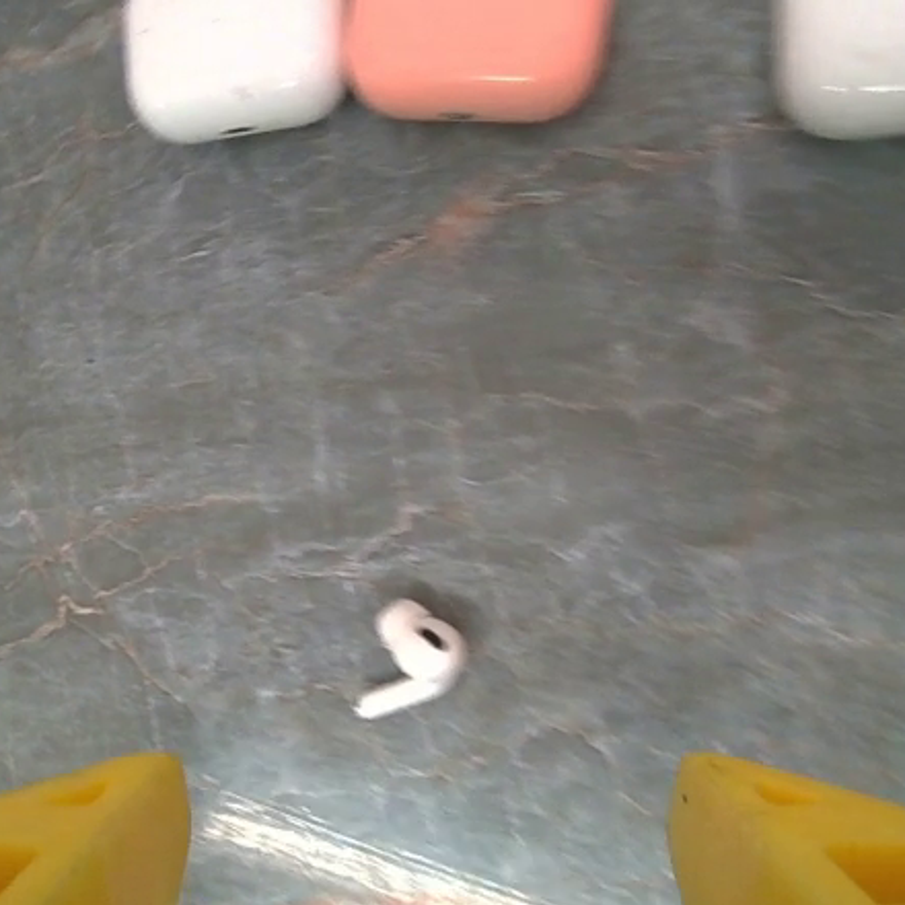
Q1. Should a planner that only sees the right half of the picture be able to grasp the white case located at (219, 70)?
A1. No.

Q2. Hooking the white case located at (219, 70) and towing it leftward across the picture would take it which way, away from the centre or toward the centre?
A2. Away from the centre.

